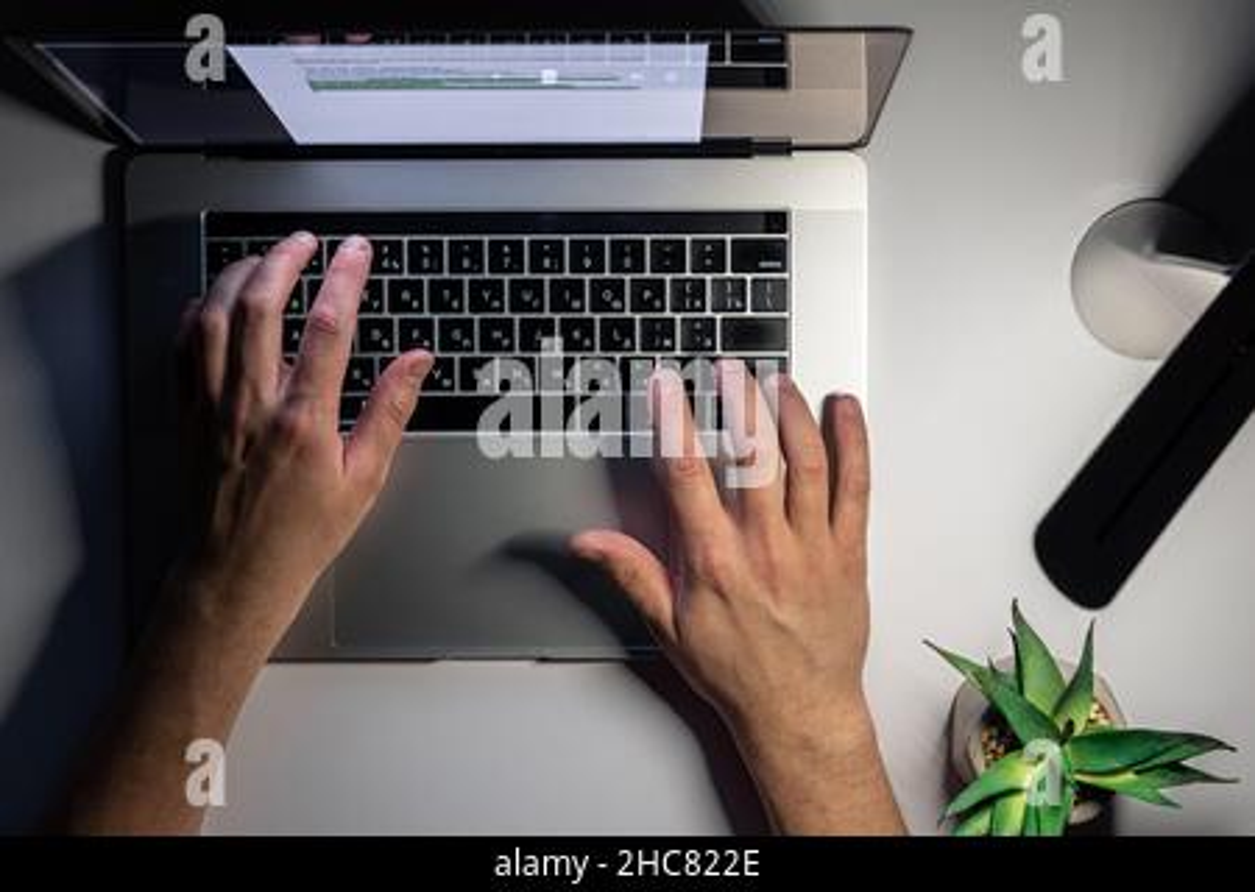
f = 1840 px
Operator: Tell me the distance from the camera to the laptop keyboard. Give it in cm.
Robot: Roughly 84.9 centimetres.
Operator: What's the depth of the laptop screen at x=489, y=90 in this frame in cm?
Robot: 81.8 centimetres or so.
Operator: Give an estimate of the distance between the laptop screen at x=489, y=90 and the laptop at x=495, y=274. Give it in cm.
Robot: About 8.5 centimetres.
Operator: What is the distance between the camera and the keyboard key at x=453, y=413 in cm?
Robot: Estimated at 85.4 centimetres.
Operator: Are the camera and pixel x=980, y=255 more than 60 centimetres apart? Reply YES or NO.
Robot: YES
